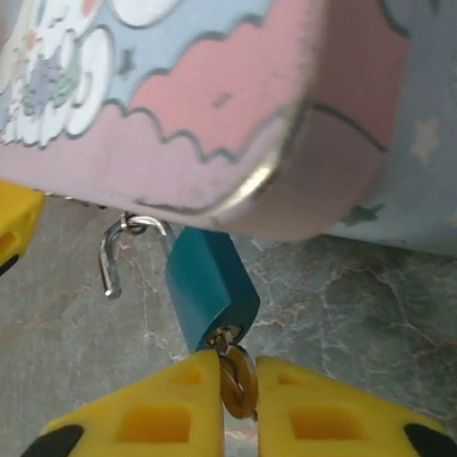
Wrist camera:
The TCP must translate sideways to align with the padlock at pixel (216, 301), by 6mm to the left.
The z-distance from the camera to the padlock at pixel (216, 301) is 98mm.
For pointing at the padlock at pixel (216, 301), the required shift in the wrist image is up.
